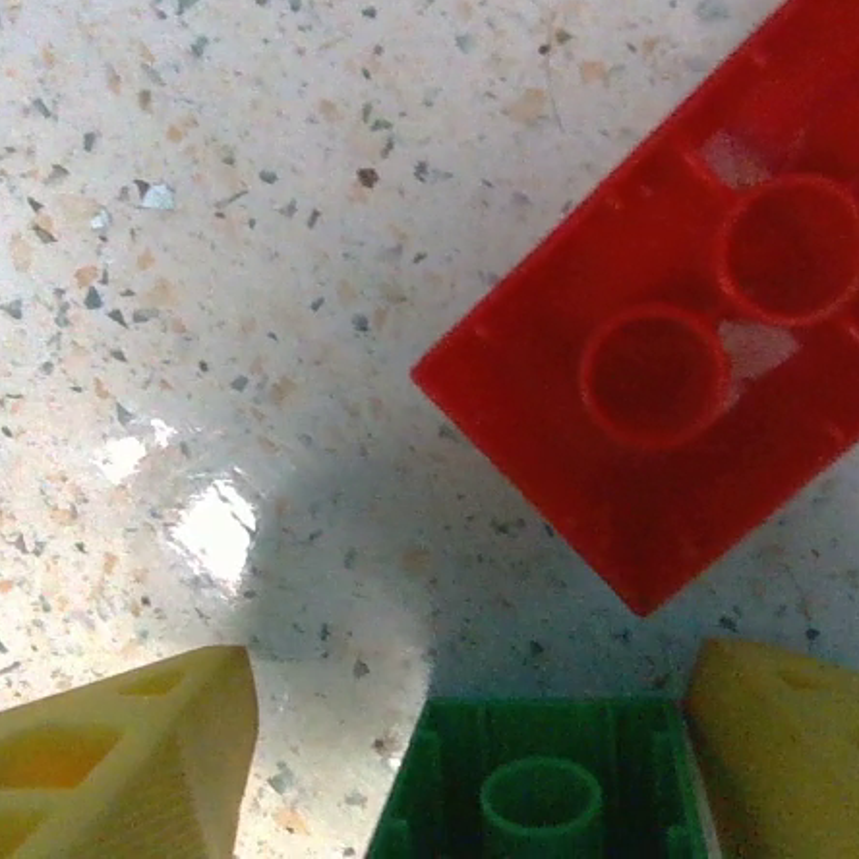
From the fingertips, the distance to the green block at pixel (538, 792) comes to 0.7 in.
